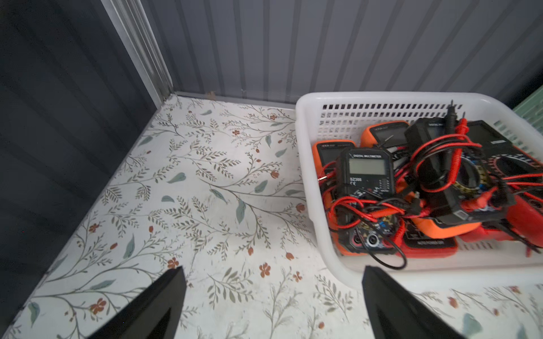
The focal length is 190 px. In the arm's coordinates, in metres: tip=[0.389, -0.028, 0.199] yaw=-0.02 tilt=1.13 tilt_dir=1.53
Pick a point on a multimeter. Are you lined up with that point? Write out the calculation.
Multimeter: pixel (383, 134)
Going straight down, the gripper lands at: (265, 308)
Gap right in the picture ≈ 0.180 m
Gap up in the picture ≈ 0.205 m
Picture right, in the arm's axes = (cos(yaw), sin(yaw)) = (cos(-0.02), sin(-0.02)) = (1.000, -0.020)
Picture up, in the arm's axes = (-sin(yaw), cos(yaw)) = (0.020, 1.000)
Move = gap right × picture right + gap up × picture up = 0.180 × (1.000, -0.020) + 0.205 × (0.020, 1.000) = (0.184, 0.201) m
Goal = tip + move = (0.389, -0.028) + (0.184, 0.201) = (0.573, 0.173) m
Distance to move = √(0.184² + 0.201²) = 0.273 m
Lined up (within 0.02 m)? 0.273 ≥ 0.02, so no
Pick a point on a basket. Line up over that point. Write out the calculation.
Basket: pixel (332, 115)
Going straight down, the gripper lands at: (265, 308)
Gap right in the picture ≈ 0.112 m
Gap up in the picture ≈ 0.254 m
Picture right, in the arm's axes = (cos(yaw), sin(yaw)) = (cos(-0.02), sin(-0.02)) = (1.000, -0.020)
Picture up, in the arm's axes = (-sin(yaw), cos(yaw)) = (0.020, 1.000)
Move = gap right × picture right + gap up × picture up = 0.112 × (1.000, -0.020) + 0.254 × (0.020, 1.000) = (0.117, 0.252) m
Goal = tip + move = (0.389, -0.028) + (0.117, 0.252) = (0.506, 0.224) m
Distance to move = √(0.117² + 0.252²) = 0.278 m
Lined up already (within 0.02 m)? 0.278 ≥ 0.02, so no
